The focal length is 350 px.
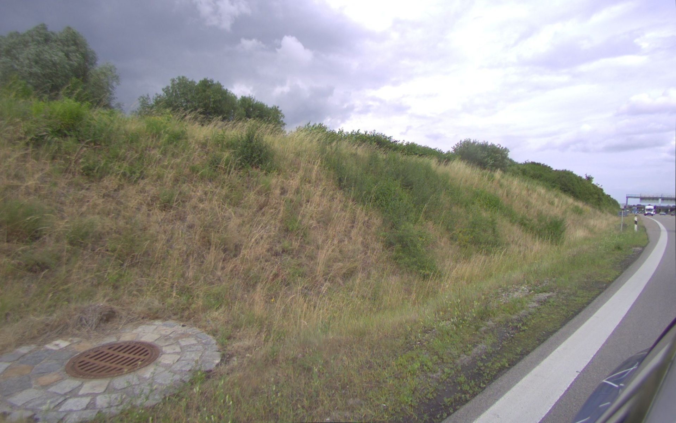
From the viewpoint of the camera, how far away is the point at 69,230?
17.2 feet

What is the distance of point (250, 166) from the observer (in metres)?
9.52

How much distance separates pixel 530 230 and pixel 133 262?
17.4m

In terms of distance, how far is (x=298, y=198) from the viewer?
365 inches

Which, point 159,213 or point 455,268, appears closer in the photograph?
point 159,213

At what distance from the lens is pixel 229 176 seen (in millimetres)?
8886

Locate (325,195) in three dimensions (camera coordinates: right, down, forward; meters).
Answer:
(-0.24, -0.34, 10.23)

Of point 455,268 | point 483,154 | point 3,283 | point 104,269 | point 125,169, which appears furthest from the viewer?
point 483,154

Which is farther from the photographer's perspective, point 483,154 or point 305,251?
point 483,154

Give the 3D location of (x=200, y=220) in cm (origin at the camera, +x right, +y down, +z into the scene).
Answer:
(-263, 25, 691)

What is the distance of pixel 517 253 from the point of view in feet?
41.6

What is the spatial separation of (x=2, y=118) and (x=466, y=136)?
172 feet

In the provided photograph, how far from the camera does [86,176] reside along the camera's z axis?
6650mm

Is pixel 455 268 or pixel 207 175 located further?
pixel 455 268

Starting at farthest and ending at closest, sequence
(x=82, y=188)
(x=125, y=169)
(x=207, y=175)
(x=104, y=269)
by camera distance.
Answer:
(x=207, y=175) → (x=125, y=169) → (x=82, y=188) → (x=104, y=269)

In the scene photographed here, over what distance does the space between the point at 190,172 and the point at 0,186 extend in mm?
3317

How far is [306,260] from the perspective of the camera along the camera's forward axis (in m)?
7.42

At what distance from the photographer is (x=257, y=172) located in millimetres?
9489

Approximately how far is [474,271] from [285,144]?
7.10 metres

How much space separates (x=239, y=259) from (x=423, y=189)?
7.68 m

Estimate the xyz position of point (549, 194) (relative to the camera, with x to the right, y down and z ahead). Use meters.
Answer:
(21.06, -1.21, 34.13)

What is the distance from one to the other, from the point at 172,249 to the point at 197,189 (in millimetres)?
2160

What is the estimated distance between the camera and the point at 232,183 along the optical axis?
868cm
